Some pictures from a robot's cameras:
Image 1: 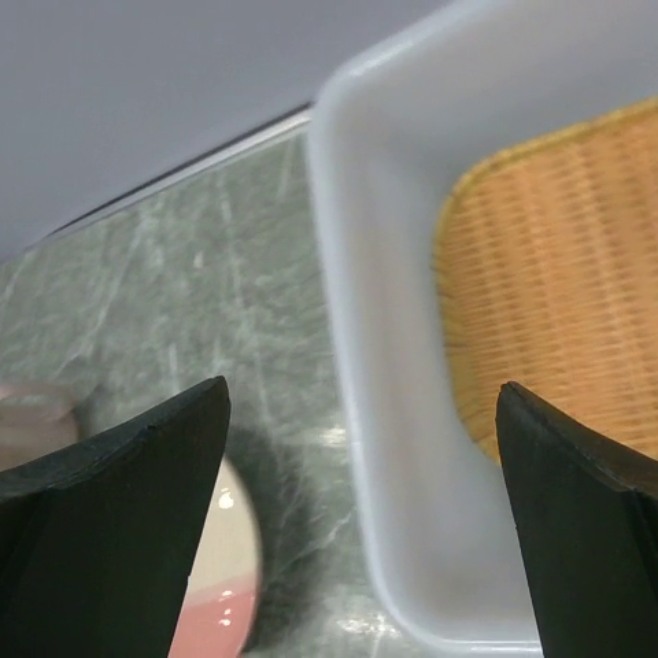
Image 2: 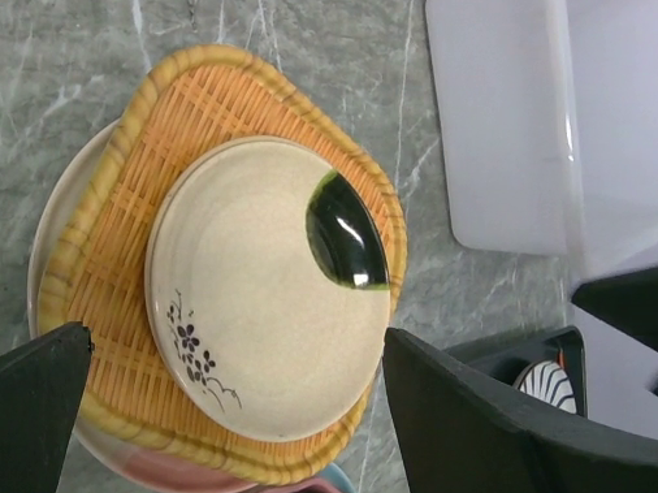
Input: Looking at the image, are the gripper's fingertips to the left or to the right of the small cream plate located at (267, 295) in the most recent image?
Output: Left.
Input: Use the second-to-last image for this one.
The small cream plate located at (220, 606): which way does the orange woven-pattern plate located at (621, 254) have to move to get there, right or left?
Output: Left.
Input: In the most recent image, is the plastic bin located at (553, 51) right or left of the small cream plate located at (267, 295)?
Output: Right.
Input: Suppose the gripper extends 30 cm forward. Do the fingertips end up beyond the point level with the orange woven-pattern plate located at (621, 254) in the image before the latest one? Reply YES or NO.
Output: YES.
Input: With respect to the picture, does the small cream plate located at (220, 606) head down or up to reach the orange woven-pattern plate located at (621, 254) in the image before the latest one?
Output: Up.
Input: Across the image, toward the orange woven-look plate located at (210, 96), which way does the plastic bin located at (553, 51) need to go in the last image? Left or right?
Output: Left.
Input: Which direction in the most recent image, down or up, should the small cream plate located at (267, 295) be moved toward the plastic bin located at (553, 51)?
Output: Up.
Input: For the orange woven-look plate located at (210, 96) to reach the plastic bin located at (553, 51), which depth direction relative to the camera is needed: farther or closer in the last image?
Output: Farther.
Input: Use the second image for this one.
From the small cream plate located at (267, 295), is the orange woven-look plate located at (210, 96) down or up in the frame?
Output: Up.
